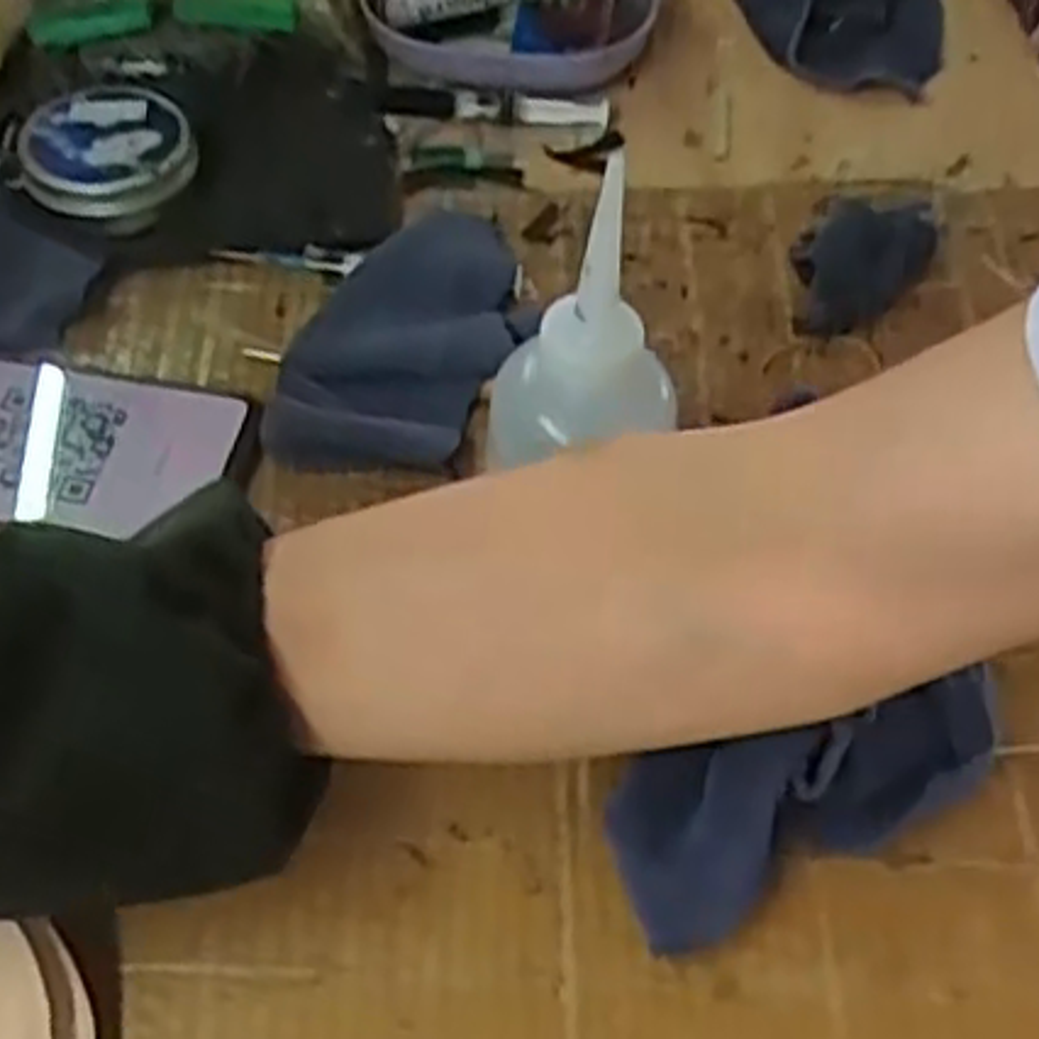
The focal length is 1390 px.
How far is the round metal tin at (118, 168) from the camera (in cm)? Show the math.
Endpoints: (15, 156), (199, 156)
Actual span ~ 7.5 cm
Apparent span = 199 - 15 = 184 px
Distance = focal length * actual span / apparent span = 1390 * 7.5 / 184 = 56.7 cm
